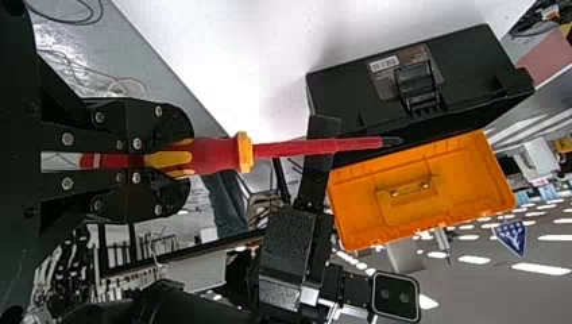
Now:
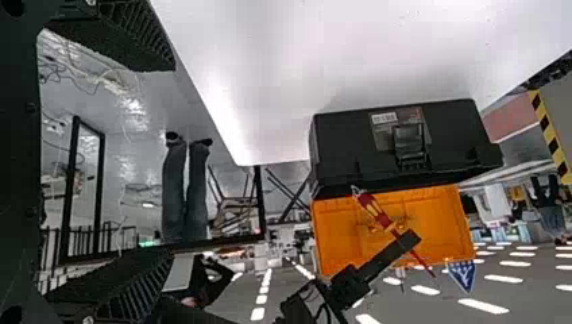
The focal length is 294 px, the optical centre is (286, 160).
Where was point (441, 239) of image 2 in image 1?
[475, 193]
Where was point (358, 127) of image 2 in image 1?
[355, 79]
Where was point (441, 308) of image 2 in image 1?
[495, 275]
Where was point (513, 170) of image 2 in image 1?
[556, 120]
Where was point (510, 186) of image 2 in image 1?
[554, 139]
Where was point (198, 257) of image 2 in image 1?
[231, 253]
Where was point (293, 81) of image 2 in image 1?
[268, 34]
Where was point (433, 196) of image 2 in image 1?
[459, 147]
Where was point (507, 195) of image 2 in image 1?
[552, 148]
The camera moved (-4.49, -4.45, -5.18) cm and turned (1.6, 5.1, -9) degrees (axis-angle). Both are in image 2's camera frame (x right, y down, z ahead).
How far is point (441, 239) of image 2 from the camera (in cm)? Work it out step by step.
In image 1: (475, 193)
Lens distortion: small
Without the rotation = (475, 193) rotated by (-1.6, -5.1, 9) degrees = (433, 225)
Parallax in y = 225 − 239 = -14 px
Pixels from centre = 225 − 160 = 65 px
Depth = (focal length × move down − pixels from centre × move ahead) ÷ parallax = (294 × (-4.45) − 65 × (-5.18)) ÷ (-14) = (-1308.3 − (-336.7)) ÷ (-14) = -971.6 ÷ (-14) = 69.4 cm
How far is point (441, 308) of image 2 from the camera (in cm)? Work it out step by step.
In image 1: (495, 275)
Lens distortion: small
Without the rotation = (495, 275) rotated by (-1.6, -5.1, 9) degrees = (440, 306)
Parallax in y = 306 − 308 = -2 px, too small to triangulate
Estimated depth ≈ 554.8 cm
